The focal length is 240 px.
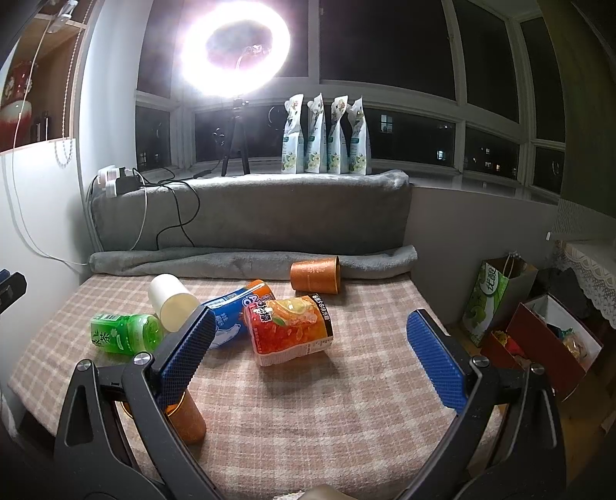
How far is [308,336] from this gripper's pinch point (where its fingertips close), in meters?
0.15

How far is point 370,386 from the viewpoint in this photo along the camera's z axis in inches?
9.56

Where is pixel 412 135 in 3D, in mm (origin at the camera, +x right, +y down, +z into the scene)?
(585, -610, 1155)

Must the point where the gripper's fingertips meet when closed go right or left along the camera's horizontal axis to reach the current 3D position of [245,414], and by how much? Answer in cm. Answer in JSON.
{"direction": "left", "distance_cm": 7.3}

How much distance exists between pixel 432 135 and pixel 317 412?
1.44 metres

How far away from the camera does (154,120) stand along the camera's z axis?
84.8 cm

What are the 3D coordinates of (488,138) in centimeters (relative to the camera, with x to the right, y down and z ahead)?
(118.5, -69.2, 111.5)

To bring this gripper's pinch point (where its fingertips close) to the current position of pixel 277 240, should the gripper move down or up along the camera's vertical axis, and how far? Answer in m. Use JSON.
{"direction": "up", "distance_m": 0.044}

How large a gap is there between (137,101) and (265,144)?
704mm

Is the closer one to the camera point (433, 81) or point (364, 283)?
point (364, 283)

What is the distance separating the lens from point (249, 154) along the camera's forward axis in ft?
3.87

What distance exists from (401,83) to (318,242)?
1132 millimetres

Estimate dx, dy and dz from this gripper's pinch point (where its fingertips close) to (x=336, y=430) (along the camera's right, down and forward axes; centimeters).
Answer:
(2.8, 16.0, 6.2)

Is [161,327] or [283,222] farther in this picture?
[283,222]

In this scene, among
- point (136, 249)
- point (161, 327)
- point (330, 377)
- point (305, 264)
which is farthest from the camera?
point (136, 249)

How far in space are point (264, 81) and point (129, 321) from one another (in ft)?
1.82

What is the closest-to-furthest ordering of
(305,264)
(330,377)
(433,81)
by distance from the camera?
(330,377)
(305,264)
(433,81)

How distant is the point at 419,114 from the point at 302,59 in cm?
70.5

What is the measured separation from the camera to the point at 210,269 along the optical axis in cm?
46.7

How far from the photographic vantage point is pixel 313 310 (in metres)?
0.28

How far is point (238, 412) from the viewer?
0.21 meters

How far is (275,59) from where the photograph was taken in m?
0.44

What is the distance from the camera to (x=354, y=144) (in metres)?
0.61

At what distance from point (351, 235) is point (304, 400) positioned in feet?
1.17

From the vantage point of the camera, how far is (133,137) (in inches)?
25.60

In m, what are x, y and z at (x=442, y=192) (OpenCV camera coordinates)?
(0.307, -0.118, 0.477)

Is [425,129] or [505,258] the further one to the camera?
[425,129]
